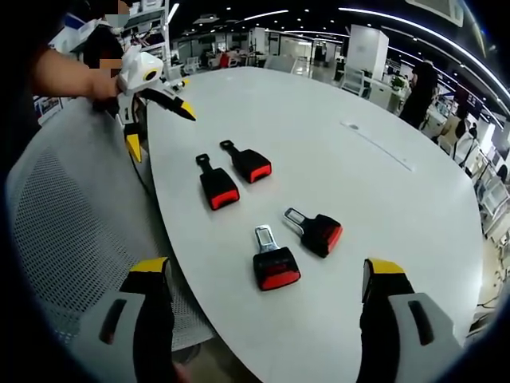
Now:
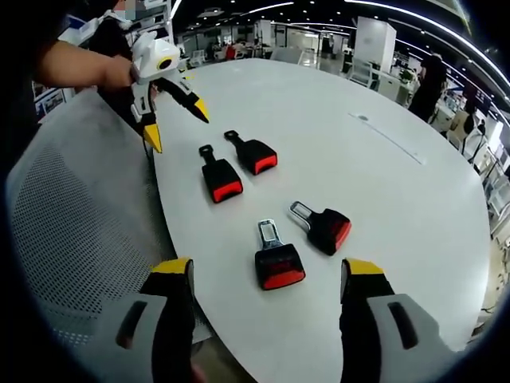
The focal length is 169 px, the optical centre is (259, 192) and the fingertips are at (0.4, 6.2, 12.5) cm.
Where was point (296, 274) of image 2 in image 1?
[291, 274]
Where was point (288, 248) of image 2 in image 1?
[284, 251]
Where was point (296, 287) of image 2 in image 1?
[292, 287]
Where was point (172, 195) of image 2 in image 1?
[171, 202]
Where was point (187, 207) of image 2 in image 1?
[186, 215]
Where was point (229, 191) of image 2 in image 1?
[226, 198]
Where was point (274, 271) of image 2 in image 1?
[272, 273]
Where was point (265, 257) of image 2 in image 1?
[263, 260]
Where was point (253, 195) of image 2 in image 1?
[249, 203]
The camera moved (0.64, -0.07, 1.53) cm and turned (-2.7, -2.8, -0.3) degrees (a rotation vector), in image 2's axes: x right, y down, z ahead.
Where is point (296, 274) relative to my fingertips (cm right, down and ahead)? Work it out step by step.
In image 1: (291, 274)
Lens distortion: small
Corrected for the turn = (291, 274) rotated by (2.7, 2.8, 0.3) degrees = (298, 265)
Parallax in y = 265 − 274 = -9 px, too small to triangulate
Estimated depth ≈ 17.2 cm
Right of the camera ≈ 4.1 cm
Down from the camera ≈ 9.3 cm
Offset = (right, down, depth) − fingertips = (4.1, 9.3, 17.2) − (0.4, 6.2, 12.5) = (3.7, 3.1, 4.7) cm
Is that point where the fingertips would close? no
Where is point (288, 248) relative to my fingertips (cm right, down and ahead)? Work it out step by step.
In image 1: (284, 251)
Lens distortion: small
Corrected for the turn = (284, 251) rotated by (2.7, 2.8, 0.3) degrees = (292, 243)
Parallax in y = 243 − 248 = -5 px, too small to triangulate
Estimated depth ≈ 18.9 cm
Right of the camera ≈ 3.4 cm
Down from the camera ≈ 6.6 cm
Offset = (right, down, depth) − fingertips = (3.4, 6.6, 18.9) − (0.4, 6.2, 12.5) = (3.0, 0.4, 6.4) cm
Is that point where the fingertips would close? no
